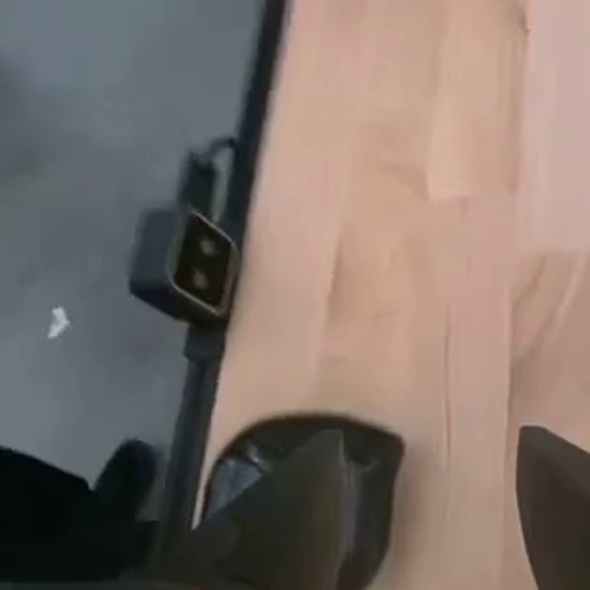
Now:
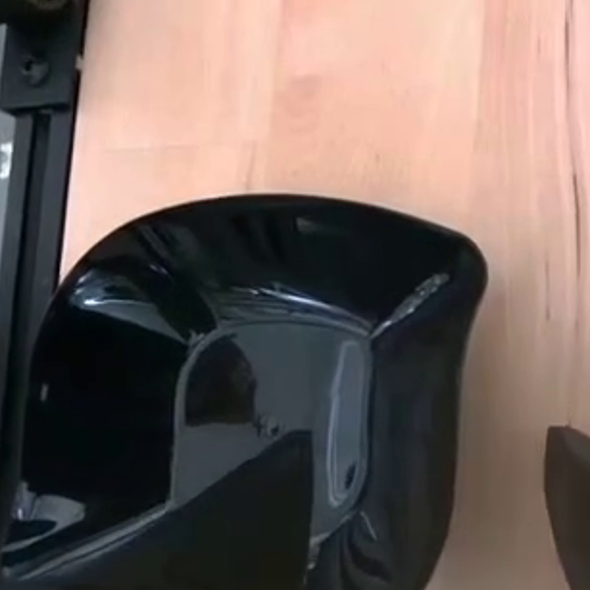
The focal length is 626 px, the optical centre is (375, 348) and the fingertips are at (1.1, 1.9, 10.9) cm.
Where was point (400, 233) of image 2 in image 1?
[368, 433]
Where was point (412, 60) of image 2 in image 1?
[382, 352]
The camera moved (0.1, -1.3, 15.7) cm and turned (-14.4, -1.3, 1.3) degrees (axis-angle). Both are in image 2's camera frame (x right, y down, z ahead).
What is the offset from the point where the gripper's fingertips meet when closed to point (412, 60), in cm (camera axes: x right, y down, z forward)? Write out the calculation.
In image 1: (382, 352)
Lens distortion: small
Without the rotation = (382, 352) rotated by (14.4, 1.3, -1.3) degrees = (395, 191)
Shift in y = 191 - 60 = 131 px
Pixels from centre = 191 - 348 = -157 px
Depth = (focal length * move down - pixels from centre * move ahead) / shift = (626 * (-1.3) - (-157) * 15.7) / 131 = (-813.8 - (-2464.9)) / 131 = 1651.1 / 131 = 12.6 cm
Right of the camera = (x - centre x) * depth / focal length = (412 - 375) * 12.6 / 626 = 0.7 cm
Down from the camera = (y - centre y) * depth / focal length = (60 - 348) * 12.6 / 626 = -5.8 cm
From the fingertips = (right, down, depth) - fingertips = (0.7, -5.8, 12.6) - (1.1, 1.9, 10.9) = (-0.4, -7.7, 1.7) cm
Would closing now pinch that exact spot? no
